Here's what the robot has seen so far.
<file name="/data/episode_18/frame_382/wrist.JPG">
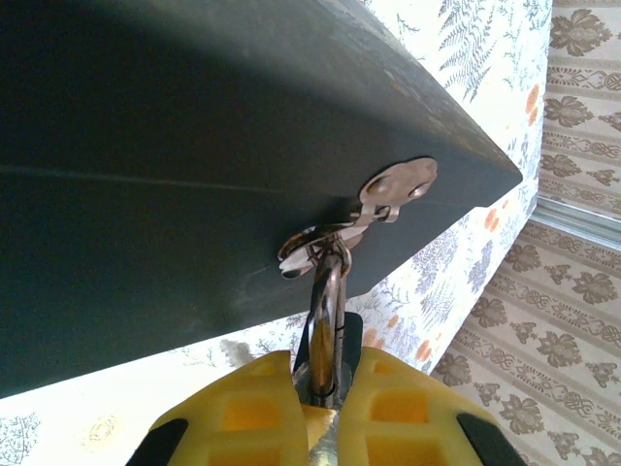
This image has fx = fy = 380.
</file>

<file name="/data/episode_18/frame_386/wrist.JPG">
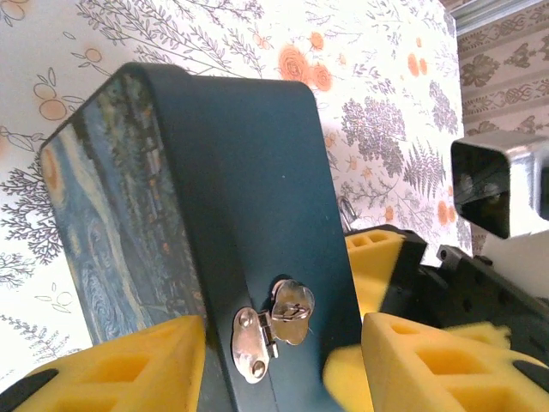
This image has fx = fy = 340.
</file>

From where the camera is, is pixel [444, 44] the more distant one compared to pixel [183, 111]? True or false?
True.

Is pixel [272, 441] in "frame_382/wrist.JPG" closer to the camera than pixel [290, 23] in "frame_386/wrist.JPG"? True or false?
True.

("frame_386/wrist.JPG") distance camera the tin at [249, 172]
10.9 cm.

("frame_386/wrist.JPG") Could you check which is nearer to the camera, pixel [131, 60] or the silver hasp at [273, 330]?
The silver hasp at [273, 330].

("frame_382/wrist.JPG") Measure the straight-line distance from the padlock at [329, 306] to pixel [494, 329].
79.7 cm.

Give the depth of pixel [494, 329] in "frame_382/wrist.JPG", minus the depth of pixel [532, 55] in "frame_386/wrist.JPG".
14.5 cm.

